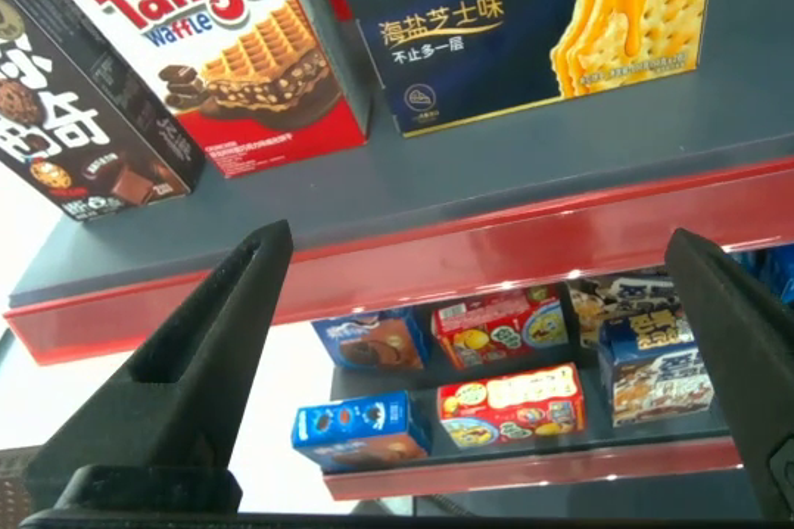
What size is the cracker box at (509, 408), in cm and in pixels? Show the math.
Actual size ~ 14.5 cm
Edges: (440, 421), (583, 395)
Apparent size = sqrt((583 - 440)**2 + (421 - 395)**2) = 145 px
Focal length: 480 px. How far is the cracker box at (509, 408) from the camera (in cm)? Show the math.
Distance from the camera = focal length * actual size / apparent size = 480 * 14.5 / 145 = 48.0 cm
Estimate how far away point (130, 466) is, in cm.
6.6
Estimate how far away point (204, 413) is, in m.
0.082
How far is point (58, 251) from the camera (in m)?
0.273
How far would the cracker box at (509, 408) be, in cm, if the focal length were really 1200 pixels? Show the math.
Distance from the camera = focal length * actual size / apparent size = 1200 * 14.5 / 145 = 120.0 cm
